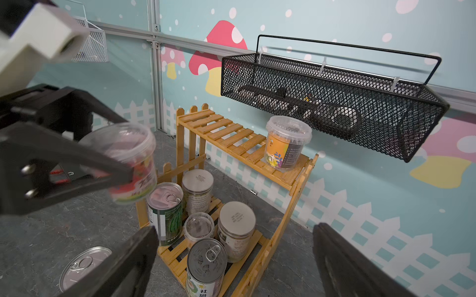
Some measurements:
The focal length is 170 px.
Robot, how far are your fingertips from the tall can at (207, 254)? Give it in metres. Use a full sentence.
The tall can at (207, 254) lies roughly 0.275 meters from the fingertips.
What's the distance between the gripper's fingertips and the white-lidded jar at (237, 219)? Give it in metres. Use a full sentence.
The white-lidded jar at (237, 219) sits 0.298 meters from the gripper's fingertips.
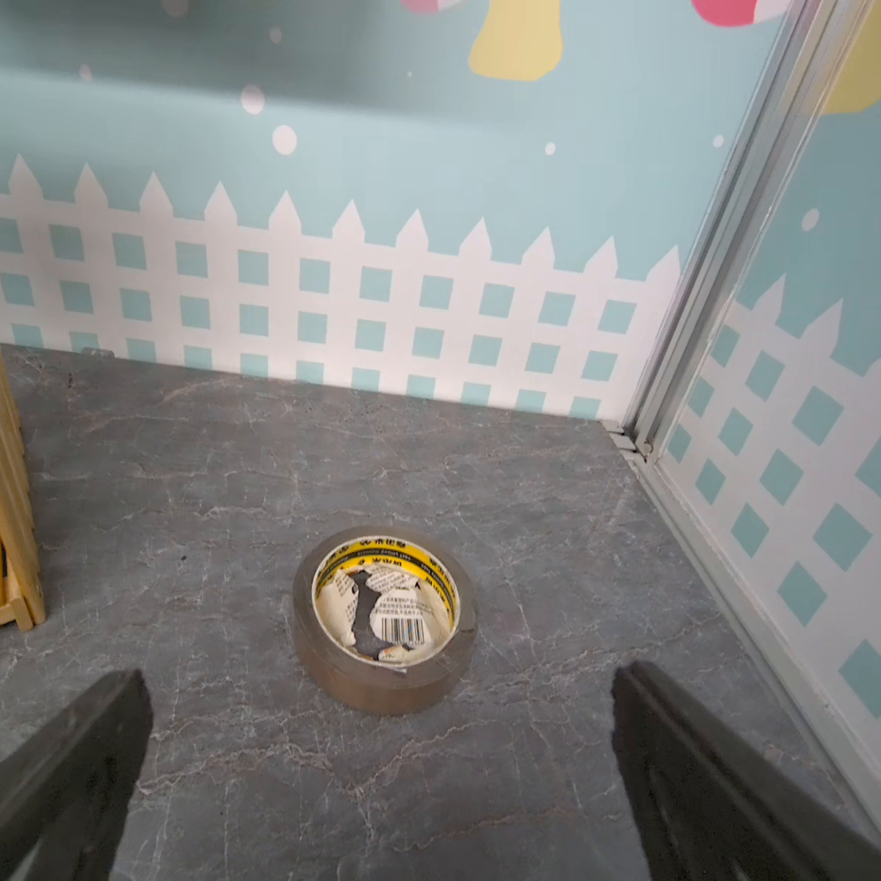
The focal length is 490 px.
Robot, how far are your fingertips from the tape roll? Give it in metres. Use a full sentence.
The tape roll lies roughly 0.182 meters from the fingertips.
